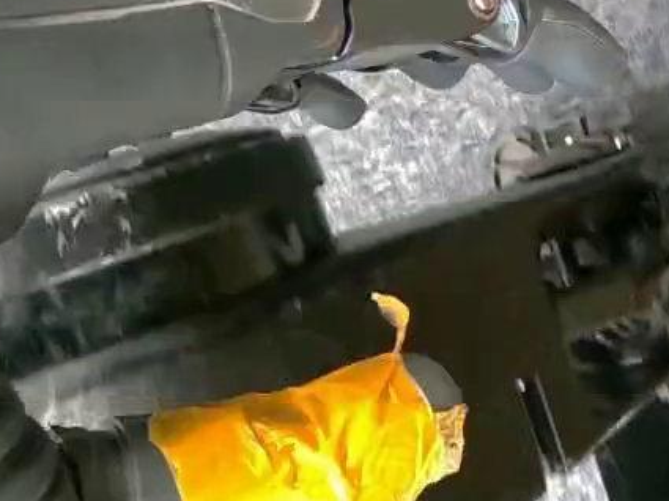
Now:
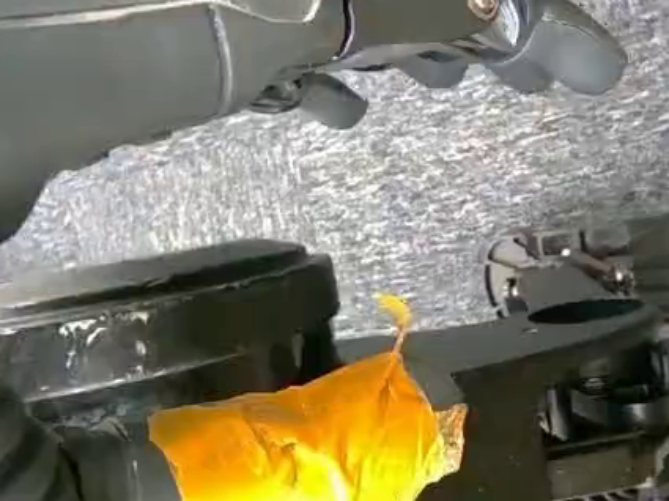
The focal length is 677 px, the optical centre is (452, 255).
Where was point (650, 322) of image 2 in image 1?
[640, 161]
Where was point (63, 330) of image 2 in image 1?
[47, 215]
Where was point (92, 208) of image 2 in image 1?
hidden
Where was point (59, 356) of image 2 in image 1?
[48, 243]
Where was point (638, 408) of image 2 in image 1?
[635, 243]
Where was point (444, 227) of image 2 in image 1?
[447, 140]
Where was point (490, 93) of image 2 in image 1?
out of view
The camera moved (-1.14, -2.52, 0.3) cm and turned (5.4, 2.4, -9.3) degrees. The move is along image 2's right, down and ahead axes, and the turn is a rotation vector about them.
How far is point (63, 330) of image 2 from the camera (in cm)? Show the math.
In image 1: (47, 215)
Lens distortion: small
With the camera's turn undone = (47, 215) rotated by (-5.4, -2.4, 9.3) degrees = (17, 210)
Disparity in y = 210 − 330 = -120 px
Pixels from centre = 210 − 255 = -45 px
Depth = (focal length × move down − pixels from centre × move ahead) / disparity = (677 × (-2.52) − (-45) × 0.3) / (-120) = (-1706.04 − (-13.5)) / (-120) = -1692.54 / (-120) = 14.1 cm
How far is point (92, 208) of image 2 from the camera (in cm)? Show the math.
In image 1: hidden, so can't triangulate
Depth ≈ 91.9 cm
